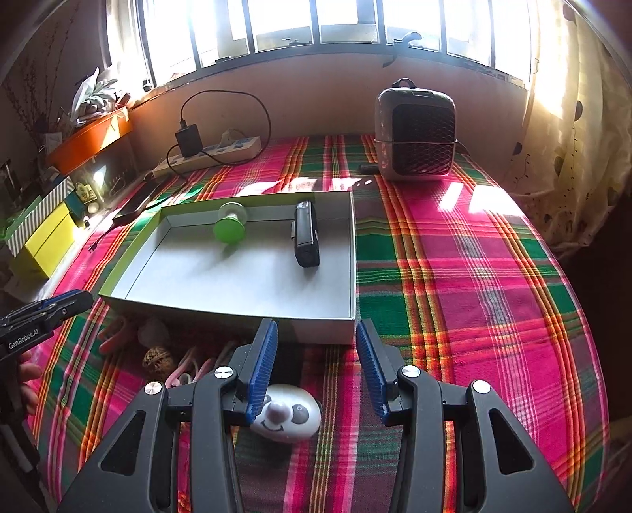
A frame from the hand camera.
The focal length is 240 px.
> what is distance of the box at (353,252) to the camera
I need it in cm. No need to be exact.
Around 18 cm
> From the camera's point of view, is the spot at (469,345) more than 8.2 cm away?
Yes
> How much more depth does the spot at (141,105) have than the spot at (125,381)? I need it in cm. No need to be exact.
Around 27 cm
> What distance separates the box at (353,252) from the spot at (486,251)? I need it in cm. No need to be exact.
Around 16 cm
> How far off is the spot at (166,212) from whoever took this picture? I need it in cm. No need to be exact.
Around 27 cm
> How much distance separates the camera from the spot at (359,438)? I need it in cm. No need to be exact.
Around 12 cm
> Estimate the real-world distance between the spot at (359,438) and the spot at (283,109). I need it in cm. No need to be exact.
Around 57 cm
